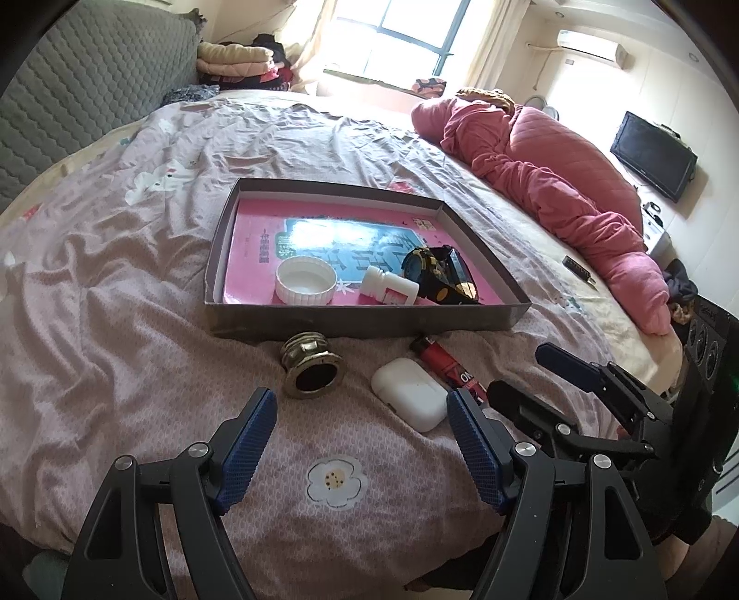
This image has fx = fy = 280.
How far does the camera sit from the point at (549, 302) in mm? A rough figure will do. 365 mm
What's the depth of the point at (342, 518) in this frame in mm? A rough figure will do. 131 mm
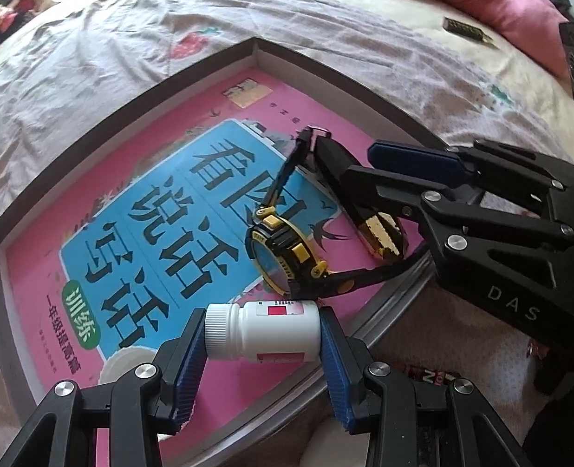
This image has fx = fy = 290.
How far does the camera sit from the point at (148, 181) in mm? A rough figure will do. 184 mm
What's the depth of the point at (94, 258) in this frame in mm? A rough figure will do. 159 mm
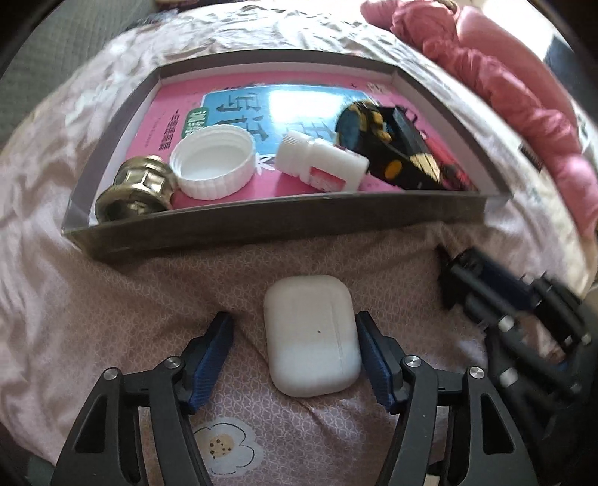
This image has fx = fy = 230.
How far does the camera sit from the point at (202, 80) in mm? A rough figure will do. 185 mm
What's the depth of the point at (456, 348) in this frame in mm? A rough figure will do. 104 mm
